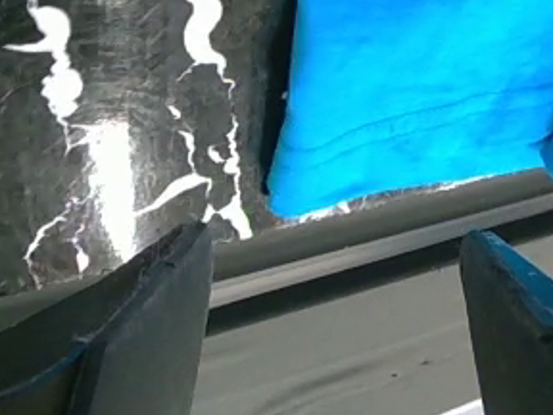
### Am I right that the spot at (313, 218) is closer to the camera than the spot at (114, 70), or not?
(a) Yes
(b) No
(b)

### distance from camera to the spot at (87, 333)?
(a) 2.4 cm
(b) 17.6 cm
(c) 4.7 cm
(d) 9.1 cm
(d)

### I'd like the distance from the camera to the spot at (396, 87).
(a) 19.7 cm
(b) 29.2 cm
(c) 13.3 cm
(a)

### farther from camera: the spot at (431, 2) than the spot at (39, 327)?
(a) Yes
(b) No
(a)

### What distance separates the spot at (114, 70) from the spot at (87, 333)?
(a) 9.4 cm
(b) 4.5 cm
(a)

